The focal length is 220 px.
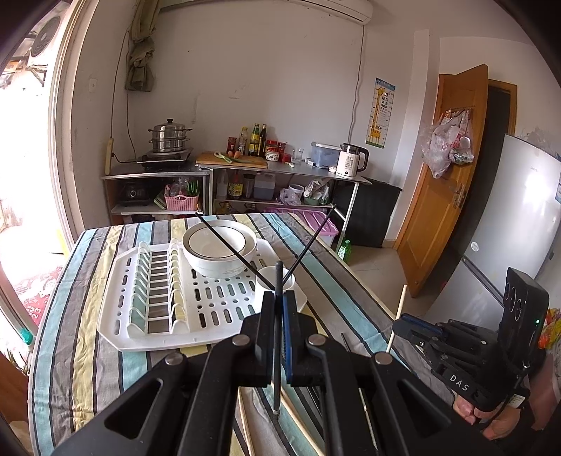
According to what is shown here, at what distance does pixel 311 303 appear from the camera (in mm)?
423

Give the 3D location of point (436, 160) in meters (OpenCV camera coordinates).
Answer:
(1.128, -0.569, 1.139)

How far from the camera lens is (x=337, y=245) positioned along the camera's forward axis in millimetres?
1717

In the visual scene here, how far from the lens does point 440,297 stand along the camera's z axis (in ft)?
3.402

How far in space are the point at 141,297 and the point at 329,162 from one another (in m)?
1.555

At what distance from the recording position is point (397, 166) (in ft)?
6.099

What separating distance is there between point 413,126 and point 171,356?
2307 millimetres

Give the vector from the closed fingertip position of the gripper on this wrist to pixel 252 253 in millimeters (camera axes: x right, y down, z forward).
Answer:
(-47, -11, 288)

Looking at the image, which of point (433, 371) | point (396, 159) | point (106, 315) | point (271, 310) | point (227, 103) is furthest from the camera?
point (396, 159)

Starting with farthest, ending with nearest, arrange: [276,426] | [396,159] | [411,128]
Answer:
[396,159]
[411,128]
[276,426]

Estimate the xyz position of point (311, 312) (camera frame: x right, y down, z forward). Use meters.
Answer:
(0.067, 0.138, 0.404)

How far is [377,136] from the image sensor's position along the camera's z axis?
172.3cm

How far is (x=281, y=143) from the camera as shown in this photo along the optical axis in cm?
161.1

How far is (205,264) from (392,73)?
2281mm

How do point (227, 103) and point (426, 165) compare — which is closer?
point (227, 103)

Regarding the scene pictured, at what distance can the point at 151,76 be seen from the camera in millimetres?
1063

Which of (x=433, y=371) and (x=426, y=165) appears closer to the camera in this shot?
(x=433, y=371)

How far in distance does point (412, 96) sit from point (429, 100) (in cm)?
18.8

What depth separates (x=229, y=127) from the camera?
147.2cm

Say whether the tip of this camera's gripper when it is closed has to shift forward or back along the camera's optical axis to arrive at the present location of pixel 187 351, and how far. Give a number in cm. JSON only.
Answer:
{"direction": "forward", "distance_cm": 15.7}

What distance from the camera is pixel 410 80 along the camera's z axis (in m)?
1.409

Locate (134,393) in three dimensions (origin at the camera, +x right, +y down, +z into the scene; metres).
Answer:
(-0.046, 0.048, 0.044)

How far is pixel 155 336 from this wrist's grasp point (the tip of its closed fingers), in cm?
27.5

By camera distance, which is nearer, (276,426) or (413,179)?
(276,426)

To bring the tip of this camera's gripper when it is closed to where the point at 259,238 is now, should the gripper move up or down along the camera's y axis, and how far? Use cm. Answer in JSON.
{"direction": "up", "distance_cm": 4.3}

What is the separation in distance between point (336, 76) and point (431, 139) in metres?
0.922

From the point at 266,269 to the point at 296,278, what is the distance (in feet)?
0.390
